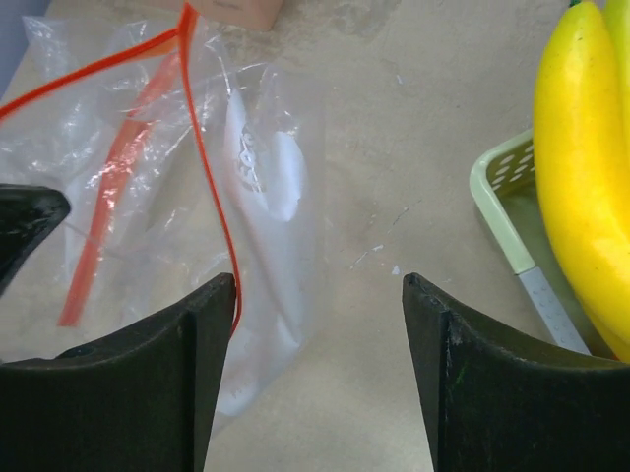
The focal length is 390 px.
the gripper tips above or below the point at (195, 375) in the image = above
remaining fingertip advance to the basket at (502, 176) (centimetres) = 10
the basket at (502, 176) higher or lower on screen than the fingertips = higher
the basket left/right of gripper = right
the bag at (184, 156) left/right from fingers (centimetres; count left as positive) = +12
